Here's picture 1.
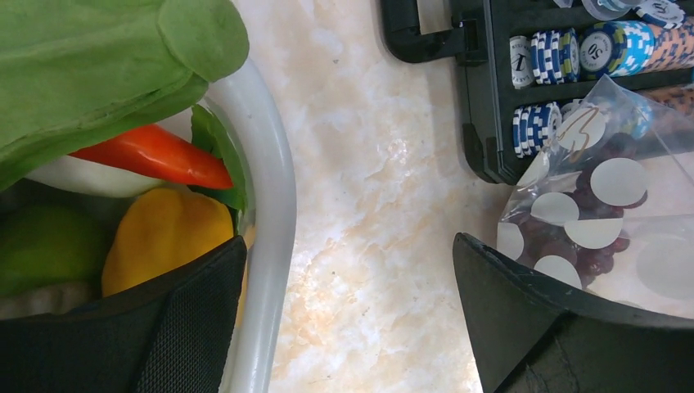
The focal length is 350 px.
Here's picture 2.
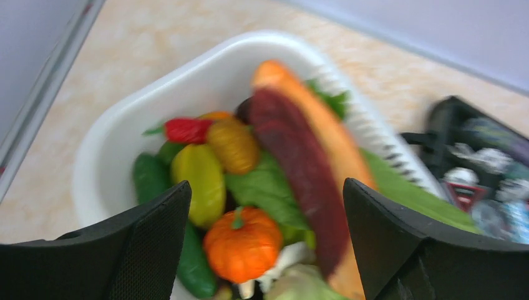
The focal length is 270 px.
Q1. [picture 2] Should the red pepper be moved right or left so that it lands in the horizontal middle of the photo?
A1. Right.

